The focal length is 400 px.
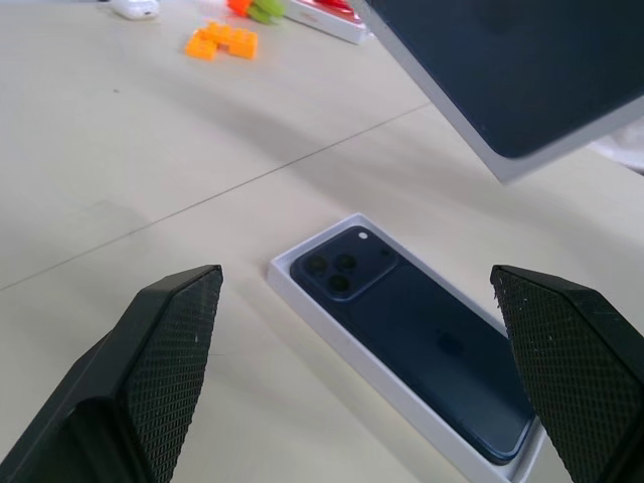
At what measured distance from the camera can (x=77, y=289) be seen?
0.667 feet

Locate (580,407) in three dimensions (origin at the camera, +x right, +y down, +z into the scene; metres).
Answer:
(0.044, 0.028, 0.068)

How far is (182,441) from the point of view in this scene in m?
0.077

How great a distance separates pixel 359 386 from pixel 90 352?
0.164m

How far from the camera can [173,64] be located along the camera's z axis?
0.403m

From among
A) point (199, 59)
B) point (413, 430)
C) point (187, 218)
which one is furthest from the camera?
point (199, 59)

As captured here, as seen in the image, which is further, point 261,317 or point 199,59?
point 199,59

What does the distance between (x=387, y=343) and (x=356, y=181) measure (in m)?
0.164

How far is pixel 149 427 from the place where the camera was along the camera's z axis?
0.207 ft

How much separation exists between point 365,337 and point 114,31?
0.427 metres

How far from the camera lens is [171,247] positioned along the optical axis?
239 millimetres

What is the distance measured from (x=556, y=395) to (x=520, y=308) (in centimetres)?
2.0

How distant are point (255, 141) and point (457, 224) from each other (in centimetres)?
18.5

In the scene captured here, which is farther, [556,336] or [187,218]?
[187,218]

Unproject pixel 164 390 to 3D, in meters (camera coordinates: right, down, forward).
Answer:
(-0.027, 0.025, 0.068)

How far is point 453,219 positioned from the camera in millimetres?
338

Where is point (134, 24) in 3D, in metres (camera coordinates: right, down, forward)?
(-0.213, -0.248, 0.445)

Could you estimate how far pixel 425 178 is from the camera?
37.2 cm

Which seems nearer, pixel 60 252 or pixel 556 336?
pixel 556 336

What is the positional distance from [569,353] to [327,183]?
0.877ft

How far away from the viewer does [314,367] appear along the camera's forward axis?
0.682 feet

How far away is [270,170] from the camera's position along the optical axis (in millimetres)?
318

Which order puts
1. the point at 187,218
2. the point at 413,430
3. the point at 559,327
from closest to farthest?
the point at 559,327 → the point at 413,430 → the point at 187,218
